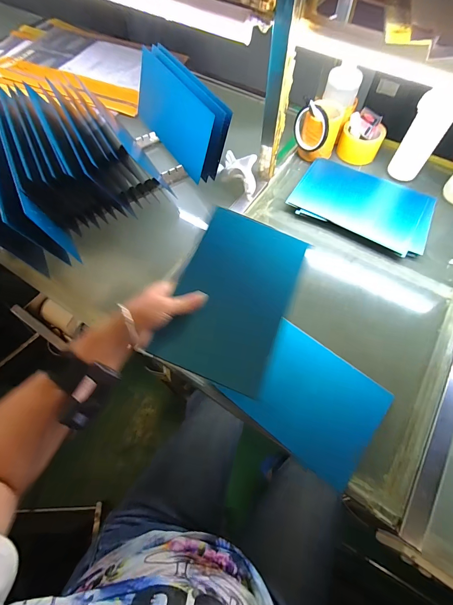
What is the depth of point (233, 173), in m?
0.629
